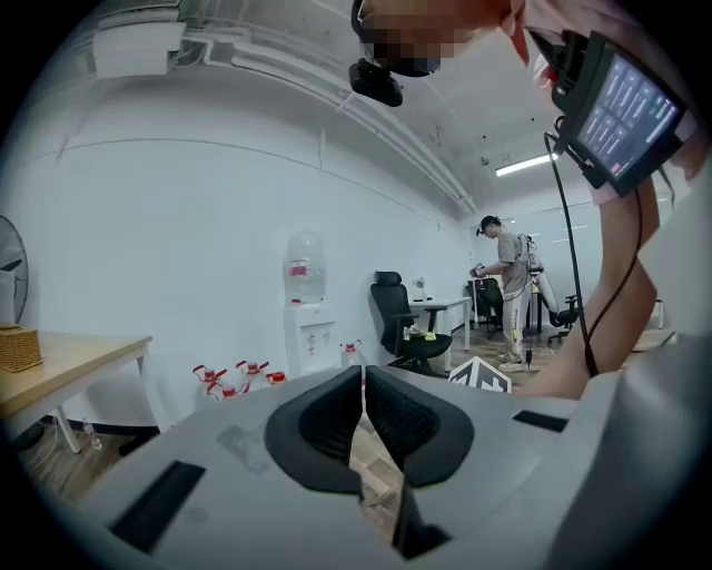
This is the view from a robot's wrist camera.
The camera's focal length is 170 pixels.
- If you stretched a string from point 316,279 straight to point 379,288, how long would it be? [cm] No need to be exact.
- roughly 75 centimeters
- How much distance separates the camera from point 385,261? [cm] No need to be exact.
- roughly 190 centimeters
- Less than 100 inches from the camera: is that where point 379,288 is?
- yes
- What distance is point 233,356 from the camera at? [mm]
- roughly 898 millimeters
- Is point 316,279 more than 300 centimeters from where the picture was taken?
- no
